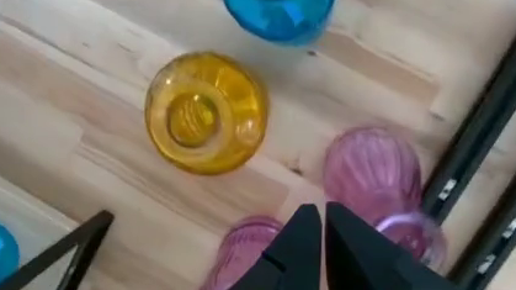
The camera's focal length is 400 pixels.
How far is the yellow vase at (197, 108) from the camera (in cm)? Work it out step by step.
Actual size ≈ 6.7 cm
Endpoints: (154, 81), (257, 146)
Size in the image = √((257 − 154)² + (146 − 81)²) = 122 px
Depth = focal length × actual size / size in the image = 400 × 6.7 / 122 = 22.0 cm
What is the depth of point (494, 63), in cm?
28.6
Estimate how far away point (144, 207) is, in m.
0.334
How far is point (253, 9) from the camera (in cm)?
20.2
